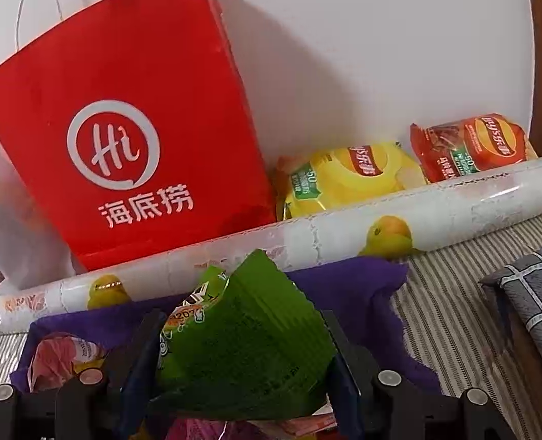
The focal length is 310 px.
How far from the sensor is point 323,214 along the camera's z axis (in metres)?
0.258

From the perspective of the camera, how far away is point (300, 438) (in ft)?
0.426

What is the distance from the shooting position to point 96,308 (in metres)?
0.250

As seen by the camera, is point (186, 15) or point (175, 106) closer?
point (186, 15)

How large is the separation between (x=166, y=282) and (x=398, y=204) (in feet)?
0.673

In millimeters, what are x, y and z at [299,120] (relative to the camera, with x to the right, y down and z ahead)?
(35, -117, 359)

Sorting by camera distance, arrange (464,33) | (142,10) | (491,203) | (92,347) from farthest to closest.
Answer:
(464,33) → (491,203) → (92,347) → (142,10)

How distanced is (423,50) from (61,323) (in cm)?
51.0

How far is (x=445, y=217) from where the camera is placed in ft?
0.799

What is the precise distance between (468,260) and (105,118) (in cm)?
34.2

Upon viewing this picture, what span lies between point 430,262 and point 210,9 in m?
0.279

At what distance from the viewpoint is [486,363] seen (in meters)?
0.179

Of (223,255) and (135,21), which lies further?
(223,255)

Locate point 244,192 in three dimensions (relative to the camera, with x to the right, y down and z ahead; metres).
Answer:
(-0.023, -0.024, 0.273)

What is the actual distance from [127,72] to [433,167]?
320mm

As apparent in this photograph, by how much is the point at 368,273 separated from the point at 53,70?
0.952 ft

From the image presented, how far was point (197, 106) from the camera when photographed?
222 millimetres

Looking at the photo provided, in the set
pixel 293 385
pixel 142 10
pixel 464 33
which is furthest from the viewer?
pixel 464 33

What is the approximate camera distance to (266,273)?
0.091 metres

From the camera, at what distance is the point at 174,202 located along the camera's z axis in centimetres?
26.8

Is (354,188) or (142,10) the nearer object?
(142,10)

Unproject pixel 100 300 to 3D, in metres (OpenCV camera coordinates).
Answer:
(-0.154, 0.073, 0.249)

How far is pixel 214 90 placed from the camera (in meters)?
0.217
